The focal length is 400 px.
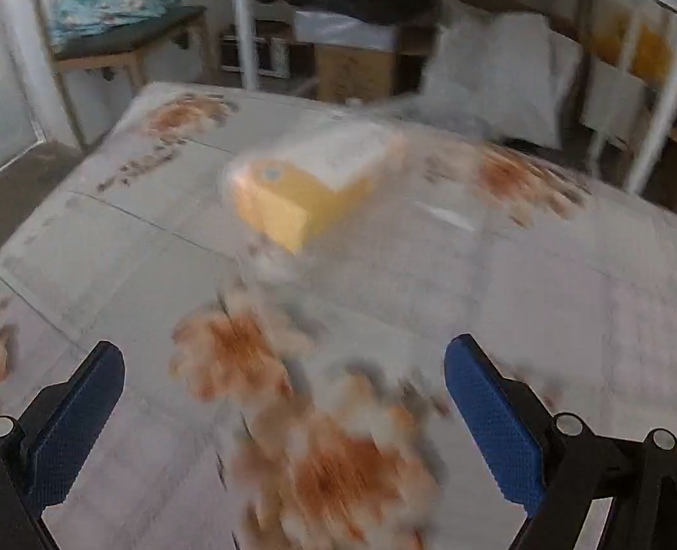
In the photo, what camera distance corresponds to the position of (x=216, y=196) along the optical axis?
0.270m

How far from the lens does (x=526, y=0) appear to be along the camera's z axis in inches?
50.34

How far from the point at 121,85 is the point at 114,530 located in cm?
147.2

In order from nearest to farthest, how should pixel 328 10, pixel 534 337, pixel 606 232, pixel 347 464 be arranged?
1. pixel 347 464
2. pixel 534 337
3. pixel 606 232
4. pixel 328 10

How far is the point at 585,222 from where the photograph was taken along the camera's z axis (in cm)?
27.4

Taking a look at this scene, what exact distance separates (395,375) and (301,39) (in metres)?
1.043

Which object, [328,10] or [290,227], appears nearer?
[290,227]

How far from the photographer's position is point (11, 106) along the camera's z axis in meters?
1.013

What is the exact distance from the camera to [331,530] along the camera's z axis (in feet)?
0.474

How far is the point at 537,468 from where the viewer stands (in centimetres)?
6.4

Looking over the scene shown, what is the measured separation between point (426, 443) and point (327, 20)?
1042 millimetres

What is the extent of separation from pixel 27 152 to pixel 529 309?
166.8 centimetres

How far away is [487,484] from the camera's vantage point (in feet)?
0.519

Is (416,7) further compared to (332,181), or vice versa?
(416,7)

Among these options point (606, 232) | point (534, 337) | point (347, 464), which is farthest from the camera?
point (606, 232)

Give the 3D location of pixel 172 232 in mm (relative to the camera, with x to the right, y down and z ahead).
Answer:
(-109, -27, 245)

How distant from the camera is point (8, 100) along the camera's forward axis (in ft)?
3.238

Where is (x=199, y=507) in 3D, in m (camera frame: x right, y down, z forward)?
(-0.056, 0.103, 0.145)

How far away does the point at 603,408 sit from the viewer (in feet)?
0.590

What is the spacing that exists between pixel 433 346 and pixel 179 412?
13.2cm

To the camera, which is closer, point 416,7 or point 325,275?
point 325,275

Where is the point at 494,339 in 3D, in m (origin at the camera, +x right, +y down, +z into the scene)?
(0.087, 0.037, 0.208)

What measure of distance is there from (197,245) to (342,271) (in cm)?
9.2
